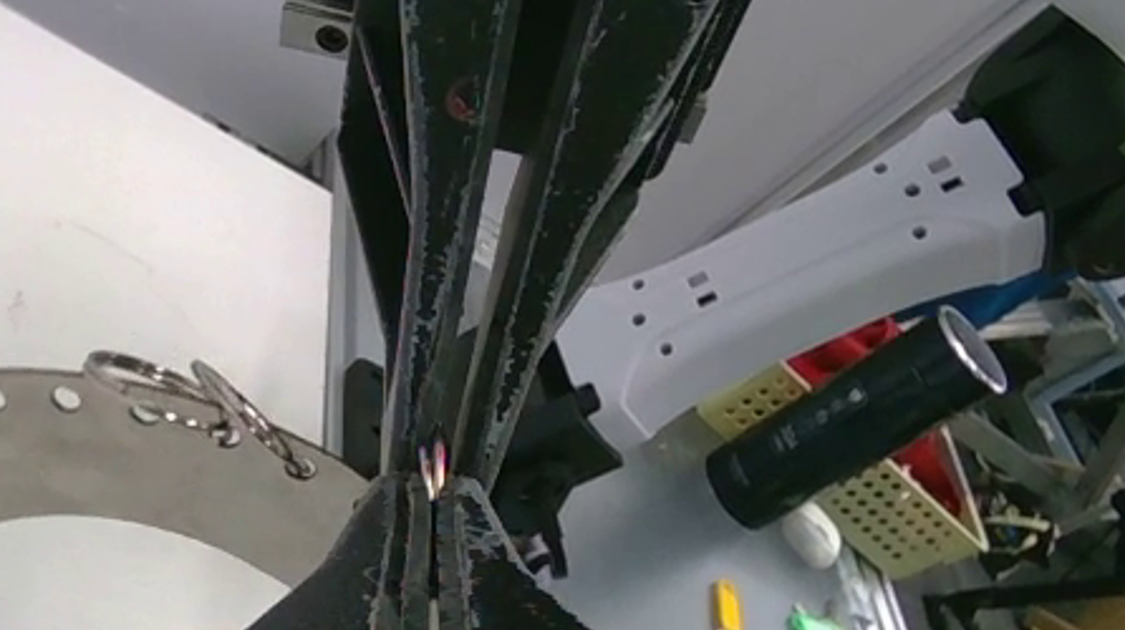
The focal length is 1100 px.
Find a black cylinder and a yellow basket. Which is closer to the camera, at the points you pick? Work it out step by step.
Black cylinder: pixel (924, 376), depth ≈ 73.8 cm
Yellow basket: pixel (896, 522), depth ≈ 90.7 cm
Comparison: 73.8 < 90.7
Answer: black cylinder
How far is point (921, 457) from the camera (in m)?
0.973
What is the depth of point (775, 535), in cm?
85.4
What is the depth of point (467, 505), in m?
0.127
